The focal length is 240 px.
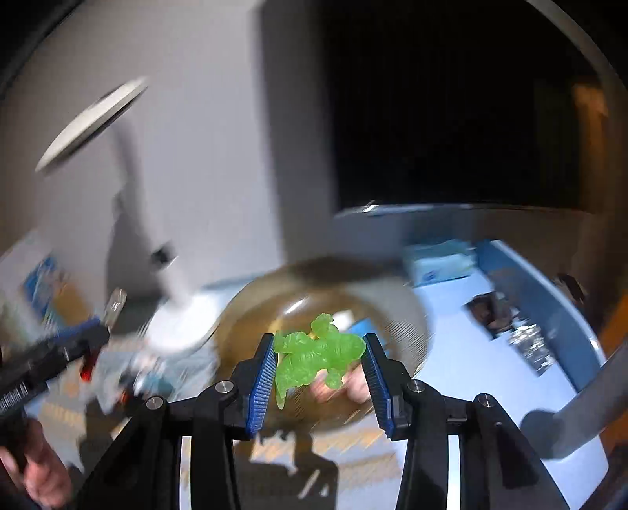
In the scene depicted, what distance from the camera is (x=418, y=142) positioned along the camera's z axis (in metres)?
0.27

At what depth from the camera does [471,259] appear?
0.41 m

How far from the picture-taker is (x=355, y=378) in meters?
0.27

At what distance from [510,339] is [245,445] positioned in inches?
16.05

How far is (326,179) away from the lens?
0.39 meters

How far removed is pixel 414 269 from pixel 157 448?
1.460 feet

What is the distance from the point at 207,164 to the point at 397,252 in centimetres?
40.6

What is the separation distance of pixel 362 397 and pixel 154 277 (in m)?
0.48

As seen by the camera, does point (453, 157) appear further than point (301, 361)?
Yes

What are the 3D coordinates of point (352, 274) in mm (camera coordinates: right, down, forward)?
(58, -5, 389)

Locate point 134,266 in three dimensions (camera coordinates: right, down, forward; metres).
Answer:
(-0.406, -0.026, 0.428)

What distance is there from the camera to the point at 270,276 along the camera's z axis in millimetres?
381

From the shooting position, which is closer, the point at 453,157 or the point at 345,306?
the point at 453,157

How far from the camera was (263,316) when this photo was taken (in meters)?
0.37

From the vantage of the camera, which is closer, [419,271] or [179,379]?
[179,379]

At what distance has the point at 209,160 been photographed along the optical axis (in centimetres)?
34.3

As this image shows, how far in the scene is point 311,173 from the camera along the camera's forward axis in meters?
0.38
